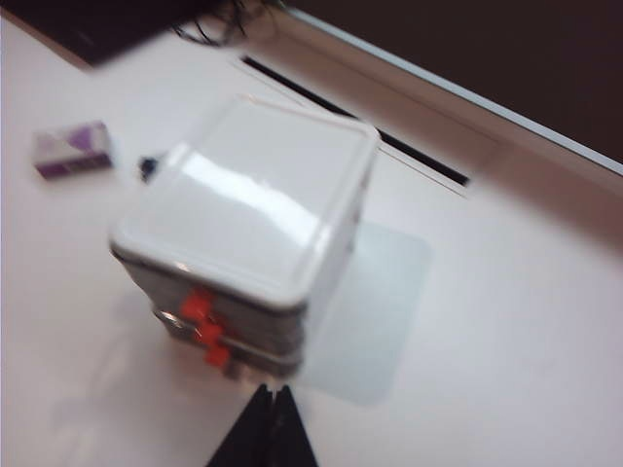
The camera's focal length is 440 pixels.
(1) Estimate, in the real 3D scene, the distance from point (597, 399) to point (524, 437). (Unit: centimetres) Leave out the unit.
Solution: 7.8
(2) Estimate, in the real 3D scene, the distance from point (66, 145) to point (60, 197). (Unit: centimetres) Leave out the unit.
Solution: 5.8
(3) Estimate, in the real 3D scene, the distance from point (241, 365) to point (355, 350). (Unit: centimetres) Leave out the unit.
Solution: 10.0
(4) Tell me how far into the scene point (355, 350) sits, measured from the camera. (Unit: centimetres) Leave out the unit.
Solution: 39.5
(5) please estimate depth for point (241, 365)
(Unit: centimetres) Leave out the unit.
Solution: 38.2
(6) How far away does point (66, 145) sit from the point where this was shot? (Unit: centimetres) Leave out the unit.
Solution: 48.7
(7) How far back from the lens is point (597, 399)? (Unit: centimetres) Leave out the unit.
Solution: 37.9
(8) If I'm looking through this camera, how far away is point (60, 197)? (Unit: centimetres) Leave out the unit.
Solution: 48.0
